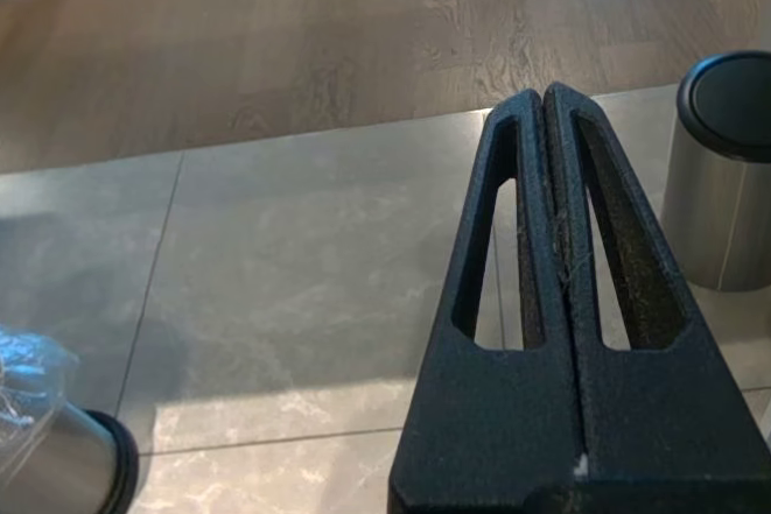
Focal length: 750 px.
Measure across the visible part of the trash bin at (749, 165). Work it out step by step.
Actual size ≈ 36.2 cm
Endpoints: (733, 291), (764, 51)
Apparent size = √((764 - 733)² + (291 - 51)²) = 242 px
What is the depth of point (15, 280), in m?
1.300
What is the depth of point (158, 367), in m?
1.165
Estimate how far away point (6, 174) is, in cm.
146.8
